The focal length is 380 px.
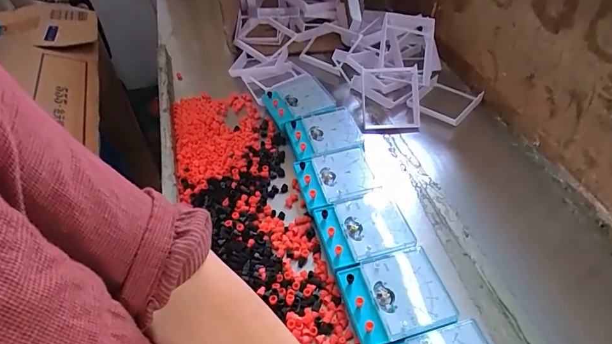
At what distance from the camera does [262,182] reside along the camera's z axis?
24.35 inches

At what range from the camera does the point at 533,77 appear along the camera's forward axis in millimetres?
597

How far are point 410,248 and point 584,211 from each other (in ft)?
0.95

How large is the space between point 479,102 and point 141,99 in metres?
1.75

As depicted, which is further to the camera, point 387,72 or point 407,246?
point 387,72

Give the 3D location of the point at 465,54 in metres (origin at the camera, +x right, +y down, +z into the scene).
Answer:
(0.328, -0.242, 0.790)

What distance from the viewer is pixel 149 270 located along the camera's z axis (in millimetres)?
242

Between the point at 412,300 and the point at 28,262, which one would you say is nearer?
the point at 28,262

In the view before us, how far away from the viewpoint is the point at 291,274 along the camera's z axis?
49.7cm

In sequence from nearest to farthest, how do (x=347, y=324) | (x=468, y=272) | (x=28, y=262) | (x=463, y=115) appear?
(x=28, y=262)
(x=347, y=324)
(x=468, y=272)
(x=463, y=115)

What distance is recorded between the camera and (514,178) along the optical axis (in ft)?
2.16

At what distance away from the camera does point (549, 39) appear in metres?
0.56

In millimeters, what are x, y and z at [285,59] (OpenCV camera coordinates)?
(-45, -253, 874)

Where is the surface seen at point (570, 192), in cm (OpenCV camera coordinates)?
(40.0, 3.1, 57.1)

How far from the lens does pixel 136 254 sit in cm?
24.1

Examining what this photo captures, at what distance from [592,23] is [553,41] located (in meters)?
0.06

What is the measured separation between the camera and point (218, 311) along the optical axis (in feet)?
0.90

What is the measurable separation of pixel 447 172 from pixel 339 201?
26.4 cm

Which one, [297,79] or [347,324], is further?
[297,79]

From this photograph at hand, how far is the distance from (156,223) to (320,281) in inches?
11.23

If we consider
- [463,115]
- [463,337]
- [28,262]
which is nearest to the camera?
[28,262]

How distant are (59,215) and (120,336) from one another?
7.5 cm

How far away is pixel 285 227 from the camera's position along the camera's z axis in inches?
21.90
